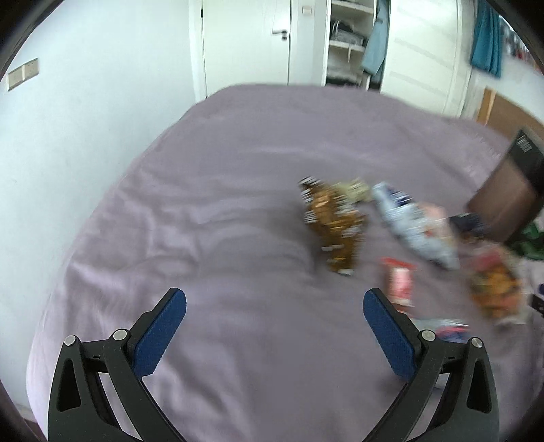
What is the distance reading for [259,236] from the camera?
0.215 meters

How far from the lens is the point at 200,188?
0.870 feet

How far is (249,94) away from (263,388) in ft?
2.618

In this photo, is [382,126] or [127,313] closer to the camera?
[127,313]

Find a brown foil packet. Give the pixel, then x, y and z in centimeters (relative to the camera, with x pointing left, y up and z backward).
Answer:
(335, 226), at (-5.6, 0.2, -18.0)

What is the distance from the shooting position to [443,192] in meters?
0.301

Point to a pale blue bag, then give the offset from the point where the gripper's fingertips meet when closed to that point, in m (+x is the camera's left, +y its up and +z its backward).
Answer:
(413, 226), offset (-0.161, 0.037, -0.069)

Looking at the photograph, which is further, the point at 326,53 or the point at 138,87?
the point at 326,53

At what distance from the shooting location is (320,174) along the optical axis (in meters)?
0.293

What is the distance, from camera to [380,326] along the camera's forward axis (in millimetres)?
78

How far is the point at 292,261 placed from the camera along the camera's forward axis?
19.5 cm

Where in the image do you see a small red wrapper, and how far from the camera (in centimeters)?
[400, 284], 16.2 centimeters

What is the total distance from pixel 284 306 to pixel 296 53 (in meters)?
1.984

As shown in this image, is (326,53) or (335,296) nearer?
(335,296)

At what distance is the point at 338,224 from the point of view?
0.180 m

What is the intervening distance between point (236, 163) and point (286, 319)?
238 millimetres

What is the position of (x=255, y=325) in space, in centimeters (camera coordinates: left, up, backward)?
(1.3, -7.6, -15.2)

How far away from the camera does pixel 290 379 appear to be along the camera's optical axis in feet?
0.403

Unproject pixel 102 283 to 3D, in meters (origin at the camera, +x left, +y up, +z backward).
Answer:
(0.178, -0.058, -0.161)

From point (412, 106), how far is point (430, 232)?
111.6 centimetres
